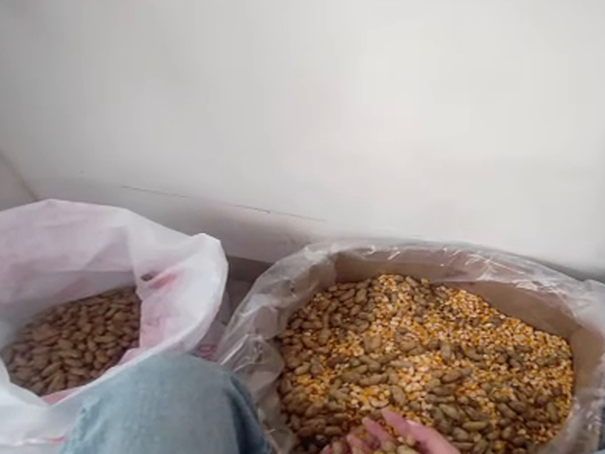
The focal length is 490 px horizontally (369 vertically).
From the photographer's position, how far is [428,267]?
2.521 feet

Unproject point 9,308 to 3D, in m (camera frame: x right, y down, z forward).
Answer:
(-0.449, 0.170, 0.912)

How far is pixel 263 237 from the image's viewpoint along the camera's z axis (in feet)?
2.969

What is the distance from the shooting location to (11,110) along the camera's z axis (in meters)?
0.792

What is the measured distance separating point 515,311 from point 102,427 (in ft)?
1.988

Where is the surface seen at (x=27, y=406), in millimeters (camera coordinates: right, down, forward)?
(-249, 223, 540)

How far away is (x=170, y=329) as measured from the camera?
2.395 ft

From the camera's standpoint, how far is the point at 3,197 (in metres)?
0.918

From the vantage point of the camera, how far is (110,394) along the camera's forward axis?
0.418 m

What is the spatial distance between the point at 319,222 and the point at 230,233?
0.175m

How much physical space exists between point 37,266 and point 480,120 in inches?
26.74

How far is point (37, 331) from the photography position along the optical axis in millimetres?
943

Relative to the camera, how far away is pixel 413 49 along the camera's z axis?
0.561 meters

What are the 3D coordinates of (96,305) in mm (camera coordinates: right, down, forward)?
(-345, 180, 969)

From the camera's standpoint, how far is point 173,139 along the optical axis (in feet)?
2.538
